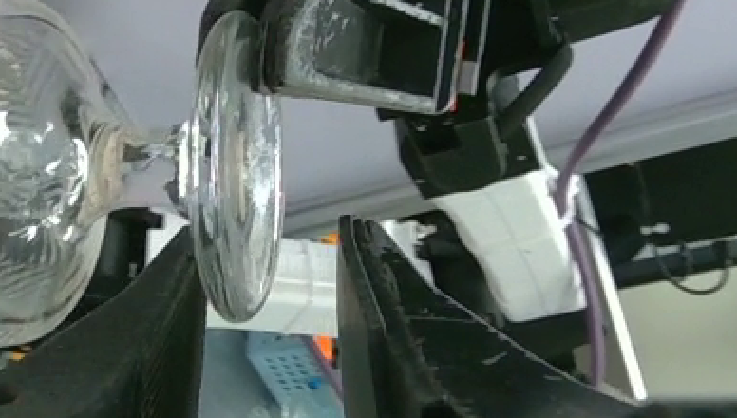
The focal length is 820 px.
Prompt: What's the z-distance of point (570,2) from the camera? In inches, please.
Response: The camera is 12 inches from point (570,2).

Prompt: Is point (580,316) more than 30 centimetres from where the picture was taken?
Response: Yes.

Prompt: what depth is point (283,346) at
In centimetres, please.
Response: Point (283,346) sits about 92 centimetres away.

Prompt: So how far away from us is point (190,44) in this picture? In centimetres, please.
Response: About 76 centimetres.

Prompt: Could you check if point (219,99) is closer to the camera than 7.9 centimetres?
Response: No.

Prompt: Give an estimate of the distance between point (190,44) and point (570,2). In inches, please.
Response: They're about 21 inches apart.

